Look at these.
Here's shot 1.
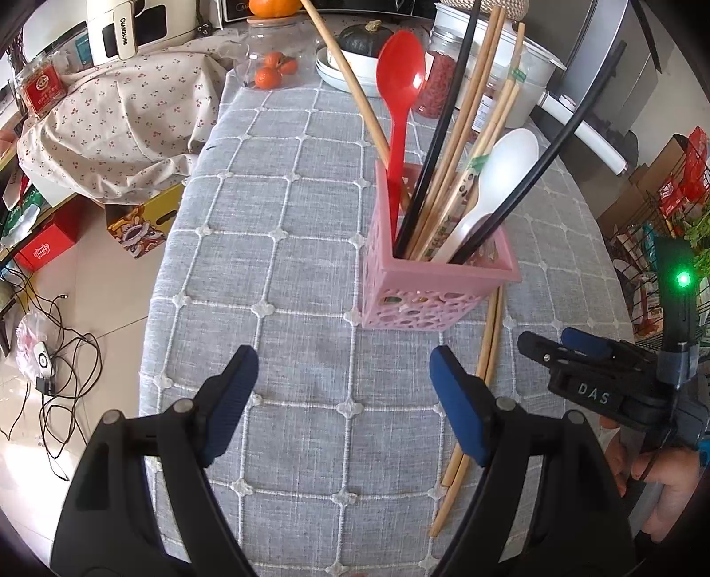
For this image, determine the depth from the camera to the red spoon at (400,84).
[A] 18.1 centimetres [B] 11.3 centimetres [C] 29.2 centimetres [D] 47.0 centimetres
[B]
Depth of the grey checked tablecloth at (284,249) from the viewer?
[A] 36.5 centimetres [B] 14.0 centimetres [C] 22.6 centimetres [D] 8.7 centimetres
[C]
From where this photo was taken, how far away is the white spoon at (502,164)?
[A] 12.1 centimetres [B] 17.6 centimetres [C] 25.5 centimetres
[A]
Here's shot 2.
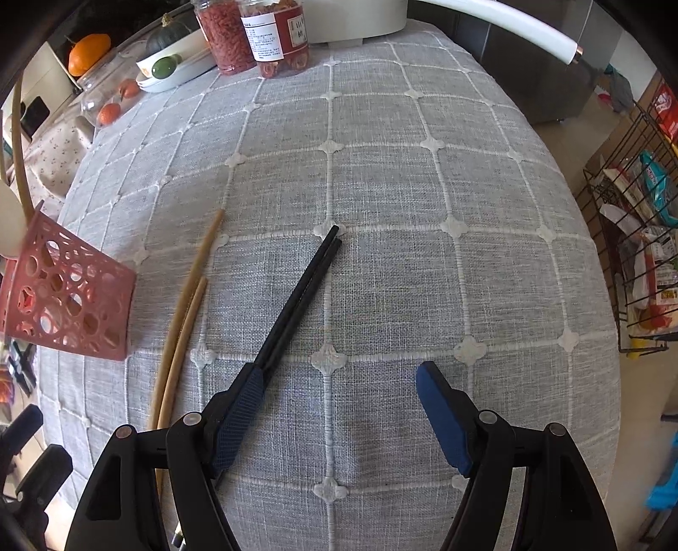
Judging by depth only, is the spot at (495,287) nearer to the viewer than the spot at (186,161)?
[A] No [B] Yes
[B]
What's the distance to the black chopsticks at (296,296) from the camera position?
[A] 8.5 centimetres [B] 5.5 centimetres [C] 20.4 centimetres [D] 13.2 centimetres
[D]
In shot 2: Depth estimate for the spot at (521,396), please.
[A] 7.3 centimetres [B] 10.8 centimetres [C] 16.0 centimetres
[B]
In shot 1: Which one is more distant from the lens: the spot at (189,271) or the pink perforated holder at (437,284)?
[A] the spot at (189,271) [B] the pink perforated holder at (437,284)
[A]
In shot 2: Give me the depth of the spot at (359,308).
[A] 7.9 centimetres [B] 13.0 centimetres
[B]
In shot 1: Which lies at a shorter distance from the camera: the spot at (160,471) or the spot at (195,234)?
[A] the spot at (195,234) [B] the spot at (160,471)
[B]
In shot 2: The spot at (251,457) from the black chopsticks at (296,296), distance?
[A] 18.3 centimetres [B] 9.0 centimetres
[B]
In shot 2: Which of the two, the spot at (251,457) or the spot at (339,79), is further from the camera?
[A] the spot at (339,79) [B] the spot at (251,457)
[A]
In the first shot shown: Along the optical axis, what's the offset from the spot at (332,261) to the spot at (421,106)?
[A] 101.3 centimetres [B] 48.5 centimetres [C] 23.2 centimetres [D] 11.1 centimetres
[D]
